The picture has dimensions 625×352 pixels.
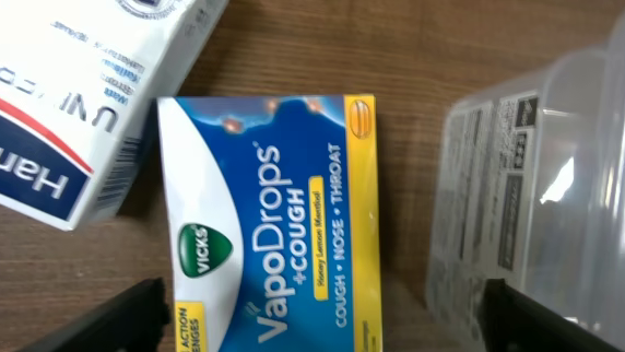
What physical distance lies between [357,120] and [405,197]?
53mm

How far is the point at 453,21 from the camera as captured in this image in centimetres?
17.1

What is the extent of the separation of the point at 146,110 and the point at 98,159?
0.078 feet

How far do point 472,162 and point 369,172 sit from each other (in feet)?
0.129

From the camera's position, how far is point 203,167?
0.421 ft

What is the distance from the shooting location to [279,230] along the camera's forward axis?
0.134 m

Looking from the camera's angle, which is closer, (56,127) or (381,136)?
(56,127)

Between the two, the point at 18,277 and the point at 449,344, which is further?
the point at 449,344

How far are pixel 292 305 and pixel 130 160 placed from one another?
0.083 m

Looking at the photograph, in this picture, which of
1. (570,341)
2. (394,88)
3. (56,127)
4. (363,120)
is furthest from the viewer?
(394,88)

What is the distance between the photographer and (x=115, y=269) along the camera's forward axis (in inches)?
5.99

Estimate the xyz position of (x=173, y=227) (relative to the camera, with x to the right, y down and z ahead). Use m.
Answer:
(-0.049, 0.018, 0.128)

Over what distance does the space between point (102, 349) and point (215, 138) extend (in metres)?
0.075

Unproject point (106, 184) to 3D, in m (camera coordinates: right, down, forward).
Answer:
(-0.071, 0.003, 0.124)

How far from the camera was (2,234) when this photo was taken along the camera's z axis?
0.475 ft

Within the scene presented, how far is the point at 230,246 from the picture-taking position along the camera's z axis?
0.130 meters

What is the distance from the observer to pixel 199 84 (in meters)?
0.154

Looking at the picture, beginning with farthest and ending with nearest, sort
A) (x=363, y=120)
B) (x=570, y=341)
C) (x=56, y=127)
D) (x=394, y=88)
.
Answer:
(x=394, y=88) → (x=363, y=120) → (x=56, y=127) → (x=570, y=341)

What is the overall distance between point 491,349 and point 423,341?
0.314ft

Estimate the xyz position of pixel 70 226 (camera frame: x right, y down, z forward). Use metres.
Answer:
(-0.078, 0.016, 0.117)

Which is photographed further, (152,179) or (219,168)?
(152,179)

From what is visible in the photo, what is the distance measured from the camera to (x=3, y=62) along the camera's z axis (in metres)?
0.110

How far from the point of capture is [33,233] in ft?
0.481
